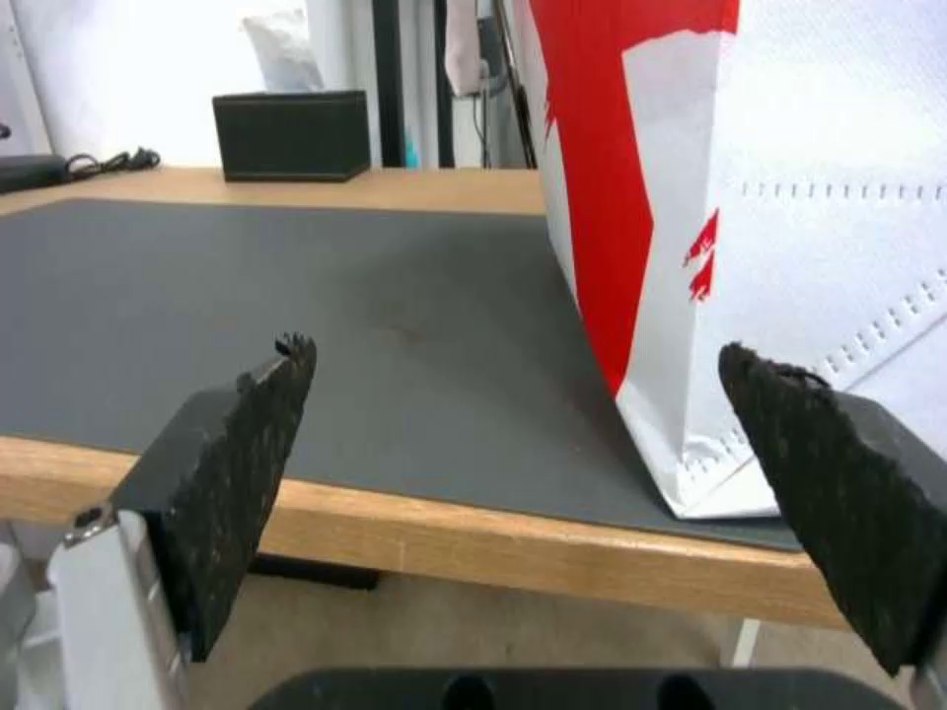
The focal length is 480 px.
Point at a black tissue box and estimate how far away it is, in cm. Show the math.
Location: (274, 136)
Opposite edges: (218, 138), (368, 135)
Size in the image = √((368 − 218)² + (138 − 135)²) = 150 px
Actual size ≈ 22.6 cm
Distance from the camera = focal length × actual size / size in the image = 480 × 22.6 / 150 = 72.3 cm
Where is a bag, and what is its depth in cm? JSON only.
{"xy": [741, 156], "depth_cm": 16.1}
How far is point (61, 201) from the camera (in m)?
0.643
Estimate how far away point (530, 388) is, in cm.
27.8
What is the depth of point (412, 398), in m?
0.273
